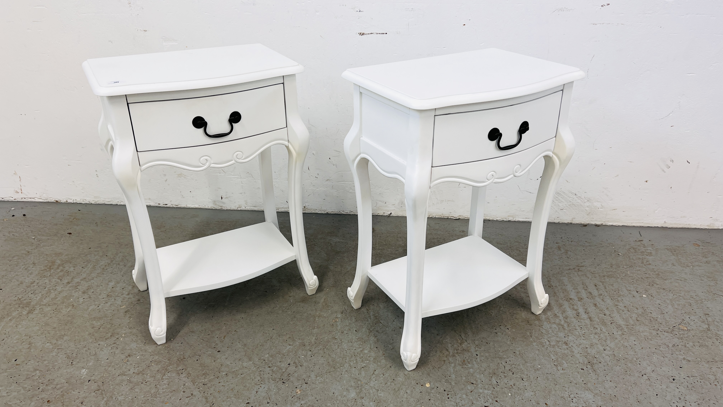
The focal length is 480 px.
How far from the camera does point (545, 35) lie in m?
2.07

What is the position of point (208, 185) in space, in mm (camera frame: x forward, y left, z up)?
(2559, 819, 99)

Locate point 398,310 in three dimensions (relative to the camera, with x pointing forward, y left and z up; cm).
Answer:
(185, -15, -42)

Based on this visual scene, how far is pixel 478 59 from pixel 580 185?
3.76 feet

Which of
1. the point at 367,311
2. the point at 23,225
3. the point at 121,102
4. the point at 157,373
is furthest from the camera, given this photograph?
the point at 23,225

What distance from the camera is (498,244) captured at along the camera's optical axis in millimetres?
2283

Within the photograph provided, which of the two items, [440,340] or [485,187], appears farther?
[485,187]

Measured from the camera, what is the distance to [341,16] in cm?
212

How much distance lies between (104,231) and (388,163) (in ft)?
5.62

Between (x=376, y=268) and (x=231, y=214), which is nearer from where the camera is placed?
(x=376, y=268)

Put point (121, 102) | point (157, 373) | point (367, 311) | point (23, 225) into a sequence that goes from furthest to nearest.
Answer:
point (23, 225) → point (367, 311) → point (157, 373) → point (121, 102)

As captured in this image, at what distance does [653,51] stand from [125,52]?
2399 mm

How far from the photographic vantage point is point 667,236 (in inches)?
92.3

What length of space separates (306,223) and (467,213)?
0.85 metres

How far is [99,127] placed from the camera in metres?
1.68

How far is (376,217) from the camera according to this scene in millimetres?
2539

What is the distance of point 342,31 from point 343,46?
0.06m

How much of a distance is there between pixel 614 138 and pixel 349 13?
1.36 meters

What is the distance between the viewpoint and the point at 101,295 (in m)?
1.93

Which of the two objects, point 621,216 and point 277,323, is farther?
point 621,216

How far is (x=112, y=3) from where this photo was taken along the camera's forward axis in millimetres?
2184

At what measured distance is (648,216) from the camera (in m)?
2.42

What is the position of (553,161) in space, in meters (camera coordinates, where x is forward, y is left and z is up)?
(1.53, -0.62, 0.13)
